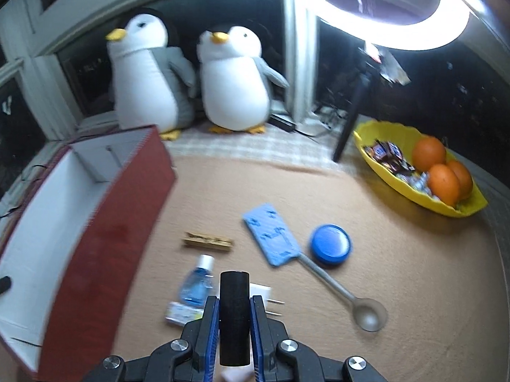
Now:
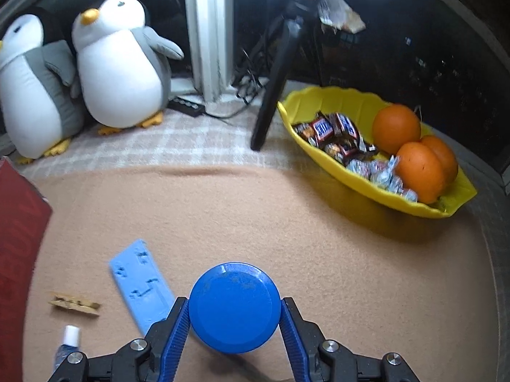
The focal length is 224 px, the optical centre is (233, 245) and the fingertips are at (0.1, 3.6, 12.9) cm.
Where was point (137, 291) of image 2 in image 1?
[267, 235]
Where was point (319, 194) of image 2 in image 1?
[377, 194]
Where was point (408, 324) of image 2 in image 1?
[435, 283]
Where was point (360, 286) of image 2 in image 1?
[403, 251]
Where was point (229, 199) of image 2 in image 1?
[321, 189]
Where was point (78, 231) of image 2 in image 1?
[206, 195]
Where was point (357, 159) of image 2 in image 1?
[401, 174]
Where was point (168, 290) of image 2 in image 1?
[292, 236]
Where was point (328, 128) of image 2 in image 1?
[382, 151]
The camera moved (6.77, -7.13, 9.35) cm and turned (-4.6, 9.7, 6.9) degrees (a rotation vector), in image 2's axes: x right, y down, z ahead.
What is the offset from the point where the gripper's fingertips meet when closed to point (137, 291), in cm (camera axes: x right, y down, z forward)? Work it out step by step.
In image 1: (267, 235)
Lens distortion: too large to triangulate
Depth ≈ 16.3 cm
Right of the camera ≈ -7.6 cm
Down from the camera ≈ 3.7 cm
From the fingertips = (right, down, depth) − fingertips = (-7.6, 3.7, 16.3) − (0.1, 3.6, 12.9) = (-7.7, 0.1, 3.4) cm
Between the fingers? no
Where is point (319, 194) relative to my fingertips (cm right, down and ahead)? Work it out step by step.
In image 1: (377, 194)
Lens distortion: too large to triangulate
Depth ≈ 21.0 cm
Right of the camera ≈ 8.7 cm
Down from the camera ≈ -5.2 cm
From the fingertips = (right, down, depth) − fingertips = (8.7, -5.2, 21.0) − (0.1, 3.6, 12.9) = (8.6, -8.8, 8.1) cm
Between the fingers? no
